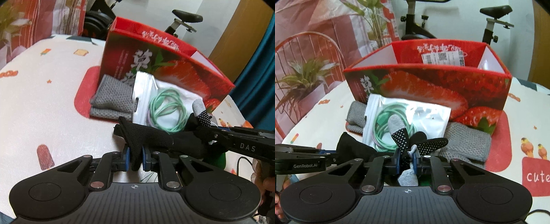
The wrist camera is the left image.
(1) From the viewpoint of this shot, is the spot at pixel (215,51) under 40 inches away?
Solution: Yes.
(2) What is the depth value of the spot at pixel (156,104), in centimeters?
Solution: 21.2 centimeters.
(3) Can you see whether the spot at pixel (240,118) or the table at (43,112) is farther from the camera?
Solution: The spot at pixel (240,118) is the farther one.
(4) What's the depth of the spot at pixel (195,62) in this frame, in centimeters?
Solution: I'd estimate 19.7 centimeters.
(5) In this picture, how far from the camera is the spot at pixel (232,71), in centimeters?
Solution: It's 70.8 centimeters away.
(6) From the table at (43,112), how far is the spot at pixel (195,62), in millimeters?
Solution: Around 273 millimeters, point to point.
